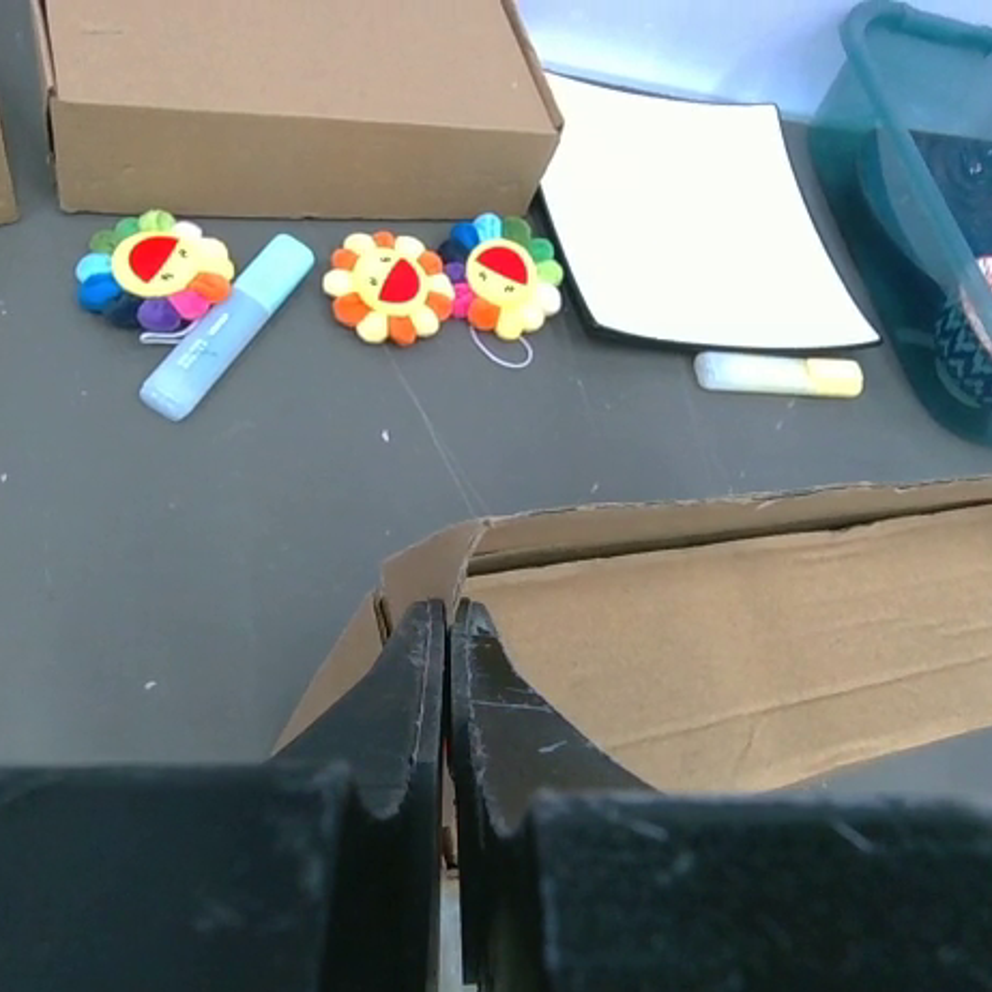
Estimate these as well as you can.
**Question:** Compute the distance along the gripper's forward axis from the finger tips to the blue marker at <198, 363>. I need it in mm.
**Answer:** 214 millimetres

**Question:** How far do I need to slide sideways to line up with the rainbow flower toy at <155, 273>, in mm?
**Answer:** left: 137 millimetres

**Question:** By how much, and which way, is the orange-and-yellow flower toy at <387, 284> off to the side of the gripper, in mm?
**Answer:** left: 33 millimetres

**Question:** Which direction and how far sideways to align the fingertips with the blue marker at <198, 363>, in mm?
**Answer:** left: 114 millimetres

**Question:** What's the remaining forward stroke to the orange-and-yellow flower toy at <387, 284>, in mm?
**Answer:** 283 millimetres

**Question:** teleop check: sideways distance from claw to the box at <273, 108>, in mm?
**Answer:** left: 85 millimetres

